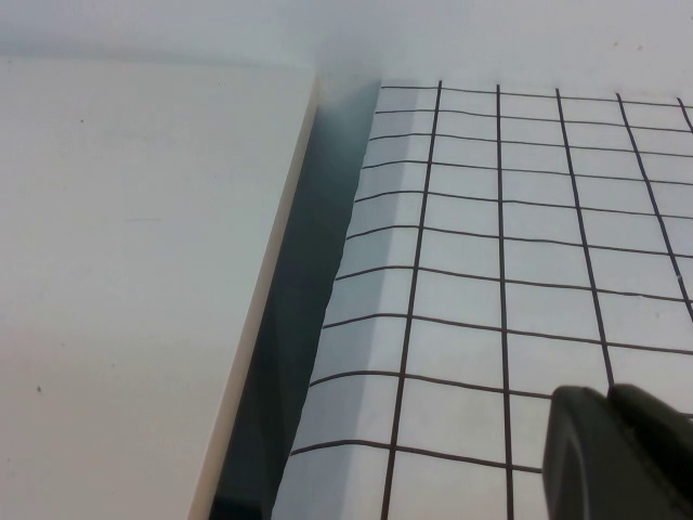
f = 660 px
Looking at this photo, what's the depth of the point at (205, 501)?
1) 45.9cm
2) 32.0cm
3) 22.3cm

2) 32.0cm

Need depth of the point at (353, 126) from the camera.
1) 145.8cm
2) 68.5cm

2) 68.5cm

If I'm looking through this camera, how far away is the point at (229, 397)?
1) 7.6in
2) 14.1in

2) 14.1in

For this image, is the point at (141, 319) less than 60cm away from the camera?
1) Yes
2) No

1) Yes

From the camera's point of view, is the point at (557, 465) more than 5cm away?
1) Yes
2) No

1) Yes

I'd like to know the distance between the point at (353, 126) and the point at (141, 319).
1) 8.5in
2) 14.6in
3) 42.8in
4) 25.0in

2) 14.6in

